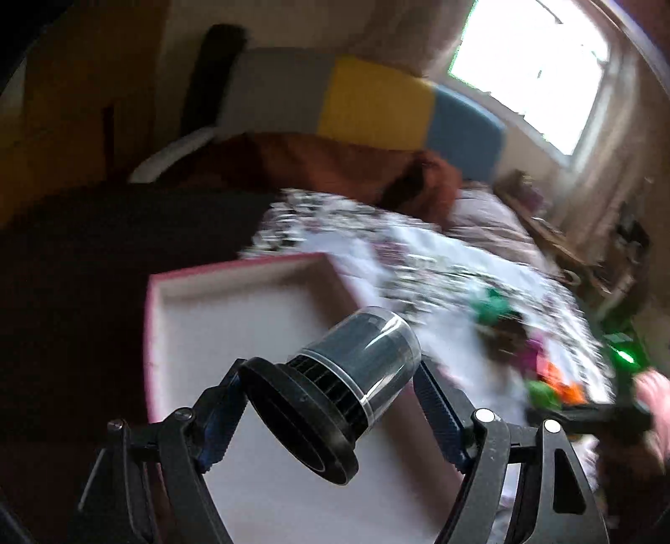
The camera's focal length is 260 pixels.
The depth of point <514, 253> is 595 millimeters.
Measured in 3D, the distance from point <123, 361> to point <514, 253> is 843 millimeters.
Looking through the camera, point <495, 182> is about 1155 millimeters away.
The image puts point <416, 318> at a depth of 295 millimeters.
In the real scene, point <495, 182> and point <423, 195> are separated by 941 millimeters, point to point.
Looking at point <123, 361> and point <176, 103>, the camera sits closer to point <123, 361>.
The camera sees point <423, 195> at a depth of 624 millimeters.
